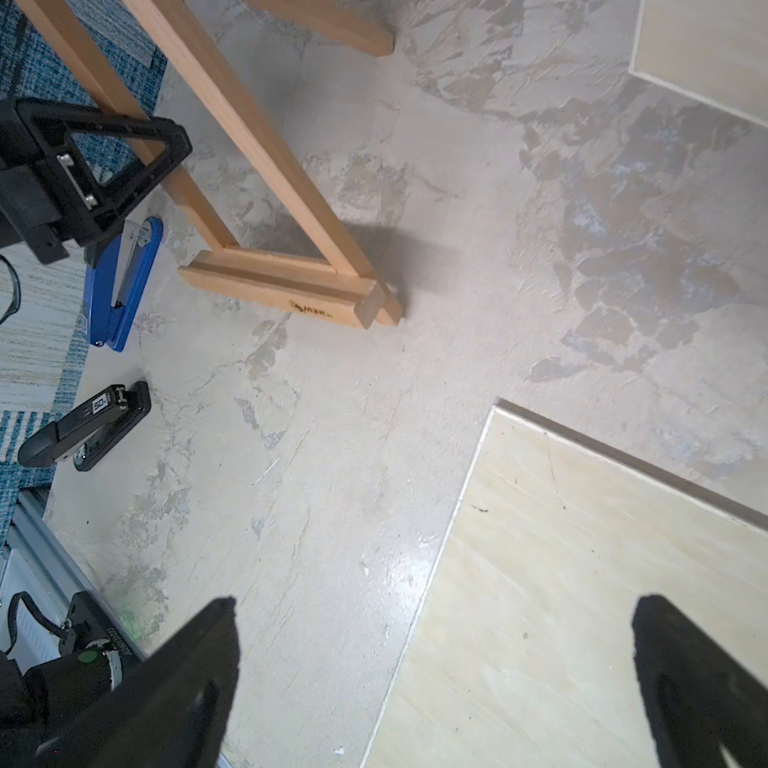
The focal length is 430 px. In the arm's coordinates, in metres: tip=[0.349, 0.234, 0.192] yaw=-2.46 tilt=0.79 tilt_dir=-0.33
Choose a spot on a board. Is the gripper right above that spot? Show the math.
Board: pixel (573, 534)
Where the gripper would land: (580, 530)
Error right in the image ≈ -0.005 m
Error up in the image ≈ -0.003 m
Image right, in the arm's axes = (cos(yaw), sin(yaw)) = (cos(-2.46), sin(-2.46)) = (-0.777, -0.630)
Image up, in the arm's axes = (-sin(yaw), cos(yaw)) = (0.630, -0.777)
Move = error right × image right + error up × image up = -0.005 × (-0.777, -0.630) + (-0.003) × (0.630, -0.777) = (0.002, 0.005) m
New position = tip + move = (0.349, 0.234) + (0.002, 0.005) = (0.351, 0.239) m
Distance to move = √(0.002² + 0.005²) = 0.005 m
Lined up (within 0.02 m)? 0.005 < 0.02, so yes
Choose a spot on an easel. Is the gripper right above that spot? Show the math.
Easel: pixel (334, 289)
Where the gripper would land: (580, 530)
Error right in the image ≈ -0.135 m
Error up in the image ≈ 0.135 m
Image right, in the arm's axes = (cos(yaw), sin(yaw)) = (cos(-2.46), sin(-2.46)) = (-0.777, -0.630)
Image up, in the arm's axes = (-sin(yaw), cos(yaw)) = (0.630, -0.777)
Move = error right × image right + error up × image up = -0.135 × (-0.777, -0.630) + 0.135 × (0.630, -0.777) = (0.190, -0.020) m
New position = tip + move = (0.349, 0.234) + (0.190, -0.020) = (0.539, 0.214) m
Distance to move = √(0.190² + (-0.020)²) = 0.191 m
Lined up (within 0.02 m)? 0.191 ≥ 0.02, so no
